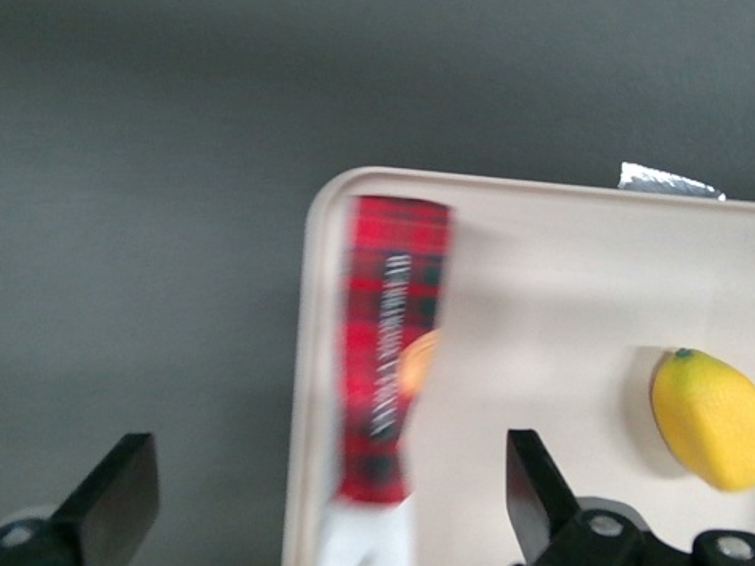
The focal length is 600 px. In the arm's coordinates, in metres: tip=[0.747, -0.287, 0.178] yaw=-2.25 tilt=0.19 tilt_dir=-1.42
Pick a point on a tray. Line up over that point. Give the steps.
Tray: pixel (575, 283)
Going straight down, the gripper lands at: (310, 330)
Error right in the picture ≈ 0.155 m
Error up in the picture ≈ 0.023 m
Picture right, in the arm's axes = (cos(yaw), sin(yaw)) = (cos(-2.25), sin(-2.25)) = (-0.628, -0.778)
Picture up, in the arm's axes = (-sin(yaw), cos(yaw)) = (0.778, -0.628)
Move = error right · picture right + error up · picture up = 0.155 · (-0.628, -0.778) + 0.023 · (0.778, -0.628) = (-0.079, -0.135) m
Target = tip + move = (0.747, -0.287) + (-0.079, -0.135) = (0.668, -0.422) m
Length of the move = √((-0.079)² + (-0.135)²) = 0.156 m
Lined up already (within 0.02 m)? 0.156 ≥ 0.02, so no
